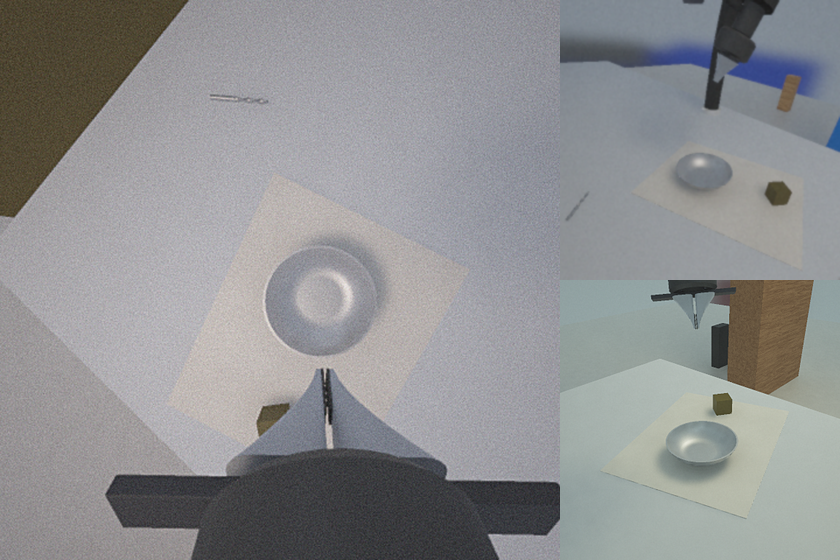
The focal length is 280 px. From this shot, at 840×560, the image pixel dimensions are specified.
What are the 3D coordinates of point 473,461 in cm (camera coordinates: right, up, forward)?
(26.6, -24.7, 35.6)

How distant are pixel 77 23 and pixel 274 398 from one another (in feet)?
1.946

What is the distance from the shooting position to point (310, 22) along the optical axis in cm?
34.2

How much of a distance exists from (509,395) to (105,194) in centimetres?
60.7

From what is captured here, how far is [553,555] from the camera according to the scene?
0.350m

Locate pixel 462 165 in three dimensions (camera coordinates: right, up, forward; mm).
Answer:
(230, 141, 326)

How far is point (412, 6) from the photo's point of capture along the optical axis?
1.052 feet

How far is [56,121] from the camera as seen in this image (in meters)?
0.502

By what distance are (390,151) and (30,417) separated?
73.07 inches

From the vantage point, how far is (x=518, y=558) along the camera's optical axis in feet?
1.174

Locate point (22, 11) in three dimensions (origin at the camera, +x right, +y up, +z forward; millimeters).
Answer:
(-311, 329, 371)

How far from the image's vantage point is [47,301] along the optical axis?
0.437 metres

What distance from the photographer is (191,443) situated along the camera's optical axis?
422 mm

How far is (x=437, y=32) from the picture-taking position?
0.318 metres

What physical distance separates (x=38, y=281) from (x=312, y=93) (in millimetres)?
465

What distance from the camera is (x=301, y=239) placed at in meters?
0.366

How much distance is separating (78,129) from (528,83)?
69.6 cm

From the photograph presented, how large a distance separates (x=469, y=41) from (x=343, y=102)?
0.162 m
